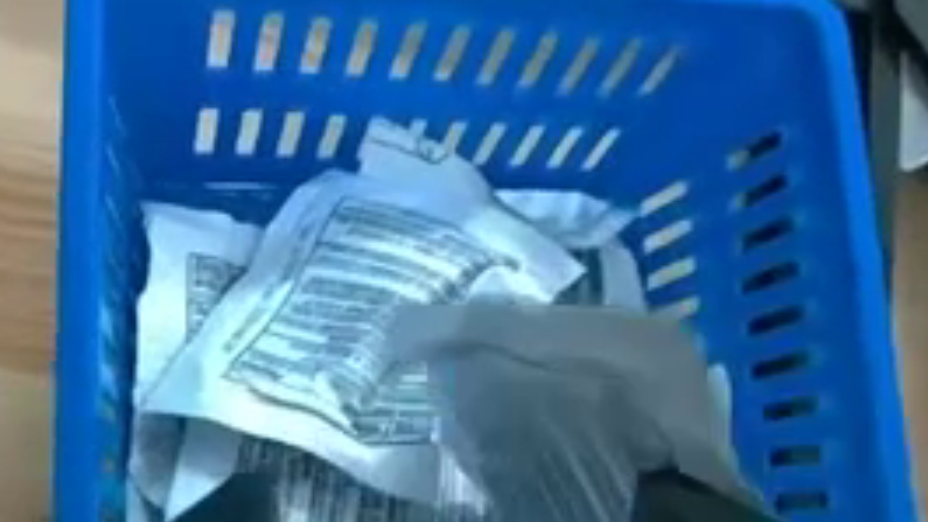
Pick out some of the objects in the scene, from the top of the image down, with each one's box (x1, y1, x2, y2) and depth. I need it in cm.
white packet: [144, 123, 581, 501], 15.4 cm
white packet: [497, 189, 648, 312], 19.9 cm

